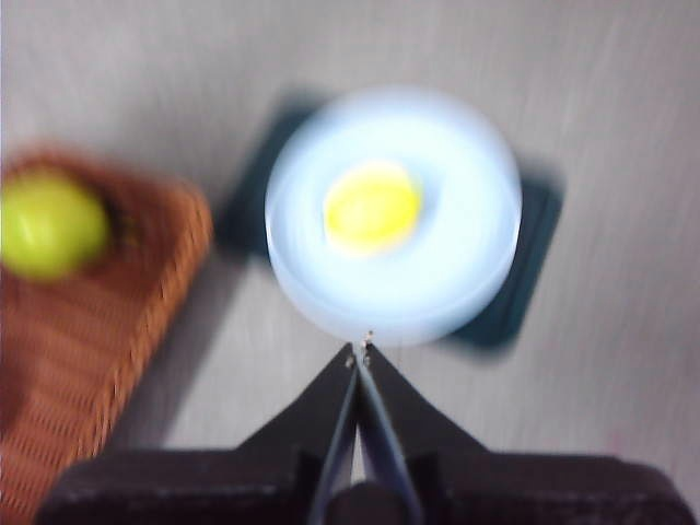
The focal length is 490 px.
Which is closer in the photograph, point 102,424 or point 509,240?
point 102,424

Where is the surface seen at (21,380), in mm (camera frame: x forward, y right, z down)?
(378, -258, 91)

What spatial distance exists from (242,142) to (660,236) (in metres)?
0.358

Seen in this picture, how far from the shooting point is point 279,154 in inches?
17.40

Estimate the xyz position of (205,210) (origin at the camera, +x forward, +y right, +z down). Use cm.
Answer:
(36.5, -11.4, -3.7)

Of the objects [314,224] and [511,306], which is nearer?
[511,306]

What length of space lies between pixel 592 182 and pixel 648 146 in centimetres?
5.8

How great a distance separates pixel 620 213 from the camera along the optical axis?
0.392 m

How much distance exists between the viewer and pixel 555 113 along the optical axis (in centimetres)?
43.0

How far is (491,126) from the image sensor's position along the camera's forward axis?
43.2 cm

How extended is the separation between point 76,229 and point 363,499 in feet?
1.224

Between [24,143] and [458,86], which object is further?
[24,143]

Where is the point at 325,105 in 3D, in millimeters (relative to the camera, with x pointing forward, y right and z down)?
(455, -31, -144)

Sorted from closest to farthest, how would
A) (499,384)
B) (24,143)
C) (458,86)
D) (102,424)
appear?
(102,424)
(499,384)
(458,86)
(24,143)

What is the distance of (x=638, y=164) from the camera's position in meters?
0.405

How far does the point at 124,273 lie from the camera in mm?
405

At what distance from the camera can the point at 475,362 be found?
0.367m

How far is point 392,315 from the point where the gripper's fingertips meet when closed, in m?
0.256

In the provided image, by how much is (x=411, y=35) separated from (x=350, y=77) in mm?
73

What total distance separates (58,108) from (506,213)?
44.4 cm

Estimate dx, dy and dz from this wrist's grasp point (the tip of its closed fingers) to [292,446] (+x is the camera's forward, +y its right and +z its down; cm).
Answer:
(-4.3, -1.2, 0.0)

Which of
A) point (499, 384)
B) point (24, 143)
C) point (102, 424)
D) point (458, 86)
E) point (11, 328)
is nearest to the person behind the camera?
point (102, 424)

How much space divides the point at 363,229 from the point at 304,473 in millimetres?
297

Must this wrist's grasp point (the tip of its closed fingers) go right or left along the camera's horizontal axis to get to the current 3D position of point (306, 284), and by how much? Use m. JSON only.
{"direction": "left", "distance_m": 0.040}

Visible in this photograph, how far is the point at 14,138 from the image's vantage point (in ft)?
1.599

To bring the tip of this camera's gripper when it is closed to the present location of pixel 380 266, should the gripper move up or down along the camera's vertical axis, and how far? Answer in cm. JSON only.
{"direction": "up", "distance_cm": 2.5}

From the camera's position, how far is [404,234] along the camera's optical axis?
0.364m
